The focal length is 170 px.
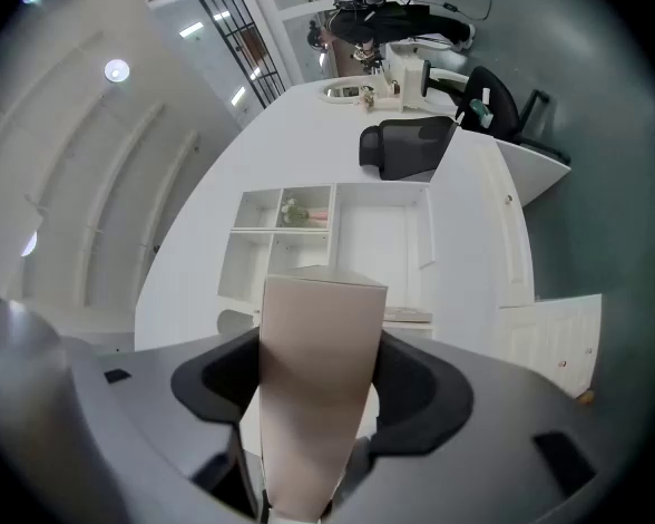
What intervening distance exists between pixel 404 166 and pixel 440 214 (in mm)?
519

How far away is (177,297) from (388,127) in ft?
7.655

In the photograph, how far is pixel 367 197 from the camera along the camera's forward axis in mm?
993

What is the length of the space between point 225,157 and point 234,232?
4.319 ft

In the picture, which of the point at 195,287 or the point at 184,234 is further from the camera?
the point at 184,234

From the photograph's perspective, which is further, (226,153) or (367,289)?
(226,153)

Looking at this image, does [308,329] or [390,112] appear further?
[390,112]

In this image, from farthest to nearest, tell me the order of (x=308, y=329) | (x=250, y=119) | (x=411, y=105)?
(x=250, y=119)
(x=411, y=105)
(x=308, y=329)

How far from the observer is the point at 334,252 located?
3.104 ft

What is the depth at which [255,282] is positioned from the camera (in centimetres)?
111.0

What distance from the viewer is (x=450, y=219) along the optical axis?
1.881ft

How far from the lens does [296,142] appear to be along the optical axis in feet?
4.408

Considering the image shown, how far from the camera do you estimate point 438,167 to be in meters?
0.646

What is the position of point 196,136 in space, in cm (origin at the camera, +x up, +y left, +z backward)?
(377.9, 397.5, -348.1)

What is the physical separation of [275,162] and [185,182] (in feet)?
14.887

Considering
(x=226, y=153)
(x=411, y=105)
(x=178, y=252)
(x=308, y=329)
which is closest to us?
(x=308, y=329)

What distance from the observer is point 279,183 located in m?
1.262

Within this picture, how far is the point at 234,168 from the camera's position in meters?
1.441

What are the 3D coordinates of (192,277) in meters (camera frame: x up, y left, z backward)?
(-0.151, 1.210, -1.254)

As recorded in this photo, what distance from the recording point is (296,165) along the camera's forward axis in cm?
126.9

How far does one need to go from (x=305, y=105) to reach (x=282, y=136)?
1.965 ft

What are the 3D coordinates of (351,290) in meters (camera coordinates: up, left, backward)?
(-0.013, -0.011, -0.077)

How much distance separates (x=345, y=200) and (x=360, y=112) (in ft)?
3.693
